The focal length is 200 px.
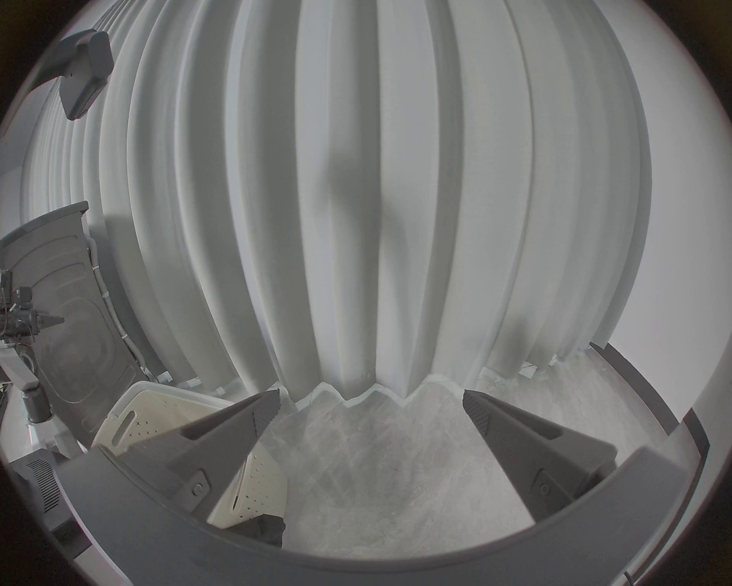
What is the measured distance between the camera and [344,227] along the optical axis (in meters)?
0.424

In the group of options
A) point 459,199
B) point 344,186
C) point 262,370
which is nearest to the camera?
point 344,186

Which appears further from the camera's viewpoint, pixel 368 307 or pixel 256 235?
pixel 368 307

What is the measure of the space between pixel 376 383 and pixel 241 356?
509 mm

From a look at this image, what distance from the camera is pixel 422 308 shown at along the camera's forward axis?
1.640ft

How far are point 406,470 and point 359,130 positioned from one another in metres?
0.881

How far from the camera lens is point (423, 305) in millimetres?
499

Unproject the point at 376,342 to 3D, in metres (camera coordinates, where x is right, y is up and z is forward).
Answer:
(0.032, -0.161, 0.648)

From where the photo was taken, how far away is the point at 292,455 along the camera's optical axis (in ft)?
1.615

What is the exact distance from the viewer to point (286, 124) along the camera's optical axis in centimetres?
35.6

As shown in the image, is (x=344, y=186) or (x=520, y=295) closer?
(x=344, y=186)

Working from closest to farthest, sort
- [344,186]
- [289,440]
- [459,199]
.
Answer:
[344,186], [459,199], [289,440]

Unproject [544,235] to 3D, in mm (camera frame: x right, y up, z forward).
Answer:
(542, 176, 464)

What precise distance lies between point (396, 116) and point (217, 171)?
457 millimetres

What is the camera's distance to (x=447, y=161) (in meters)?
0.371

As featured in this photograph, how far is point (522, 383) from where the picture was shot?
679 mm

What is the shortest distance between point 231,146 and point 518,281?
905 millimetres

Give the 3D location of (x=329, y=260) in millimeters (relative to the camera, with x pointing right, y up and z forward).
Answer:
(-85, 75, 453)

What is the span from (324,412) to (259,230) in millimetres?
627

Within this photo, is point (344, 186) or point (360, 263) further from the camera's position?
point (360, 263)

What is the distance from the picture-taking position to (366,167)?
400mm

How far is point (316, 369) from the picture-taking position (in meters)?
0.688

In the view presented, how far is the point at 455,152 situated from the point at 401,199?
182 mm
